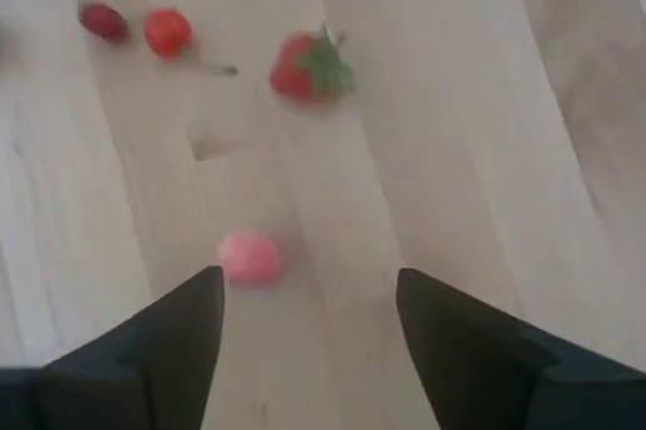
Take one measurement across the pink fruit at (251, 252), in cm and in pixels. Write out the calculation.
Actual size ≈ 2.7 cm
Edge pixels: (251, 231), (251, 286)
Apparent size = 286 - 231 = 55 px
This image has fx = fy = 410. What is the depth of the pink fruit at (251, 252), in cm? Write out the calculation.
Depth = focal length · actual size / apparent size = 410 · 2.7 / 55 = 20.1 cm
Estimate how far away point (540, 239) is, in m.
0.197
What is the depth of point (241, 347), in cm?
22.3
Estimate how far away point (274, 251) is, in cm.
20.6
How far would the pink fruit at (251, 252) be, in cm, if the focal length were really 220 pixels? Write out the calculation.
Depth = focal length · actual size / apparent size = 220 · 2.7 / 55 = 10.8 cm
